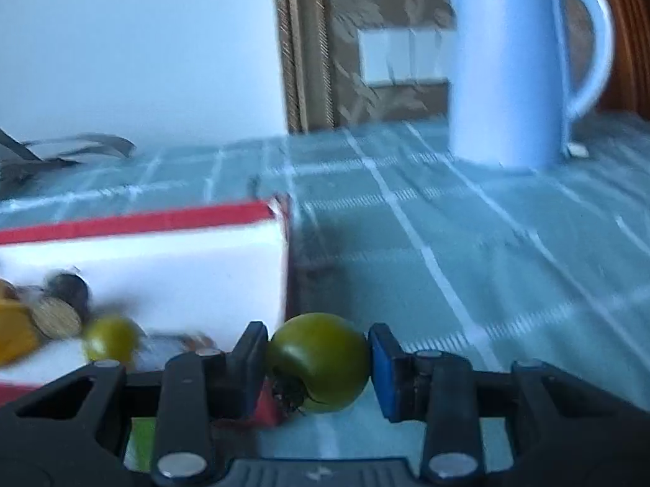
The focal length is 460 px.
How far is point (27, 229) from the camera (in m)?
0.35
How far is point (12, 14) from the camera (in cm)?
65.3
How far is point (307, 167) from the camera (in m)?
0.53
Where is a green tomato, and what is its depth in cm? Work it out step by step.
Position in the image: (319, 362)
Opposite edges: (285, 322), (356, 397)
Span in the image = sqrt((356 - 285)^2 + (397 - 322)^2) = 103 px
True span: about 2.9 cm
Distance = focal length * true span / span in the image = 460 * 2.9 / 103 = 13.0 cm
